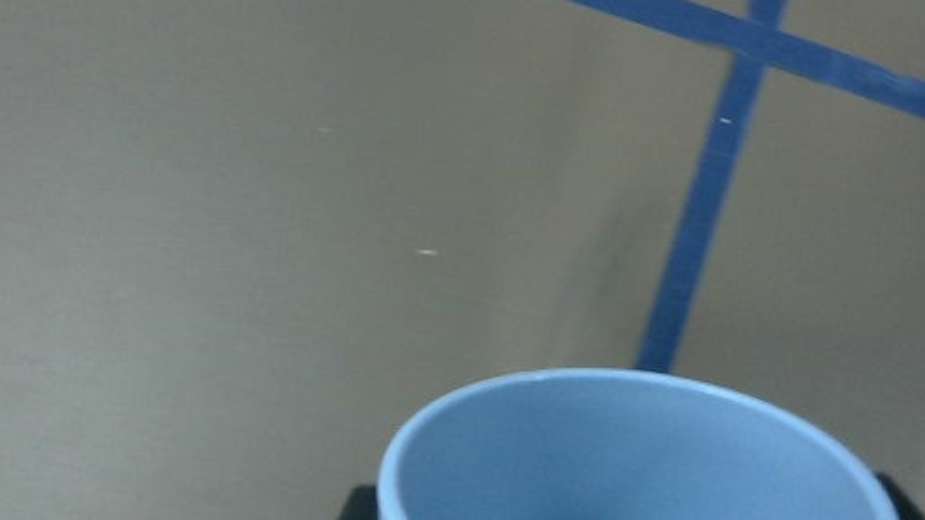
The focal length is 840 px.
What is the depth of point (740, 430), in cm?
16.3
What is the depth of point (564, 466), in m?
0.16
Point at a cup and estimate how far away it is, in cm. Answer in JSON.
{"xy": [559, 502], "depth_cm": 16.3}
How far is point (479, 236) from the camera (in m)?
0.22
